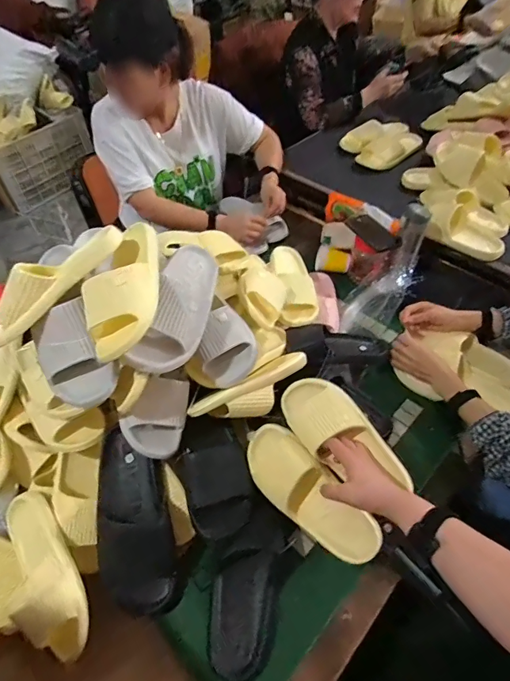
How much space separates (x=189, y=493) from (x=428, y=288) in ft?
3.102

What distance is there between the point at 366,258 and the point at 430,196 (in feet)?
1.192

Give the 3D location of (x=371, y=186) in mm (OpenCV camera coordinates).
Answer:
(411, -543, 1446)

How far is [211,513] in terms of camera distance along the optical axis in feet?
2.232

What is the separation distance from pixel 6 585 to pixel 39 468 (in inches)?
7.88

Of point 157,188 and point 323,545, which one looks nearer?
point 323,545

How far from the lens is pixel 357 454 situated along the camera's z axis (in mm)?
624

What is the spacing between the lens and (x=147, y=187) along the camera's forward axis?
4.083ft

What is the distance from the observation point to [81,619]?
594mm

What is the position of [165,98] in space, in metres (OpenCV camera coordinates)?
(-0.256, -0.694, 1.175)

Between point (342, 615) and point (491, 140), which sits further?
point (491, 140)

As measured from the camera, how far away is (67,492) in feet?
2.320

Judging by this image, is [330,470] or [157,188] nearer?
[330,470]

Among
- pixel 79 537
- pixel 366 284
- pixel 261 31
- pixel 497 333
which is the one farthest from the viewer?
pixel 261 31

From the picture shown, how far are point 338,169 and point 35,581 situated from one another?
147.6 cm

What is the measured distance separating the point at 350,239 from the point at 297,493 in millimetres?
747

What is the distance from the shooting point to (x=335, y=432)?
67.6cm

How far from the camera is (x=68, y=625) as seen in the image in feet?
1.919

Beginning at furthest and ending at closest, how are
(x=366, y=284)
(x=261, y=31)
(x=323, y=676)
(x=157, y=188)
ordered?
(x=261, y=31) > (x=157, y=188) > (x=366, y=284) > (x=323, y=676)

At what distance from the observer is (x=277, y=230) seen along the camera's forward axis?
1.387 m

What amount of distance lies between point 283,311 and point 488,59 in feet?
5.724

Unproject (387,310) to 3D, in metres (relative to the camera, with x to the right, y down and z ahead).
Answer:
(0.354, -0.081, 1.094)

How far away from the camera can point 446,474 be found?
1.058 meters
